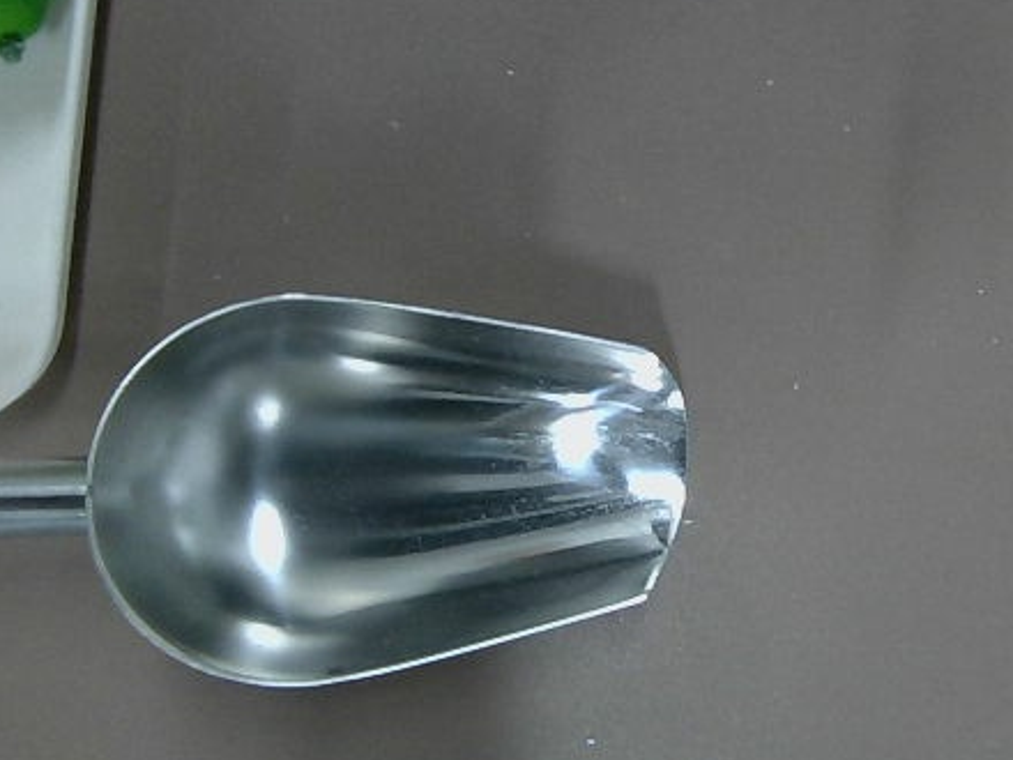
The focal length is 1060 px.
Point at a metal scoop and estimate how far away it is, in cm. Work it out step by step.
Location: (394, 487)
Opposite edges: (296, 295), (296, 685)
Apparent size = 685 - 295 = 390 px
True size ≈ 9.8 cm
Distance from the camera = focal length * true size / apparent size = 1060 * 9.8 / 390 = 26.6 cm
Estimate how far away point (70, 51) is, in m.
0.278
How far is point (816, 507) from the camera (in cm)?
30.5
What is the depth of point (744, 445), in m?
0.302
